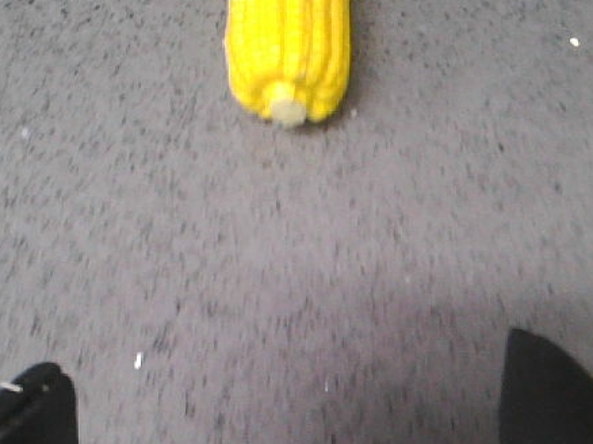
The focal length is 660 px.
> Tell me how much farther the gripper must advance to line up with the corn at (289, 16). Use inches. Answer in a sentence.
Ignoring sideways offset, the corn at (289, 16) is ahead of the fingertips along the gripper's pointing direction by 6.6 in.
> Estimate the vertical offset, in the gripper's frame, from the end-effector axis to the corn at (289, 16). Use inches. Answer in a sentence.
The up/down move of the end effector in its own frame that lines it up with the corn at (289, 16) is 2.2 in up.
